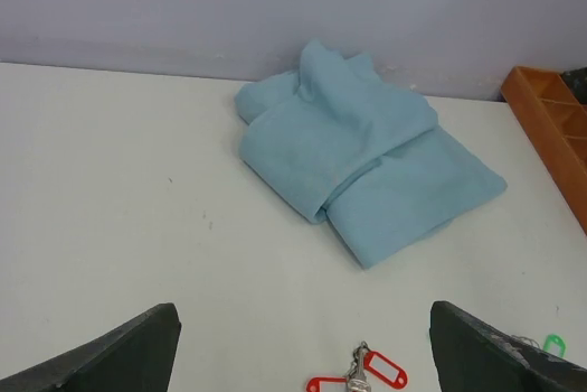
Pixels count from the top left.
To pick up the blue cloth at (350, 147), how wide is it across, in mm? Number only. 282
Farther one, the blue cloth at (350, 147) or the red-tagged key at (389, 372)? blue cloth
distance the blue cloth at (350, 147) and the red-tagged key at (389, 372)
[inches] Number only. 9.9
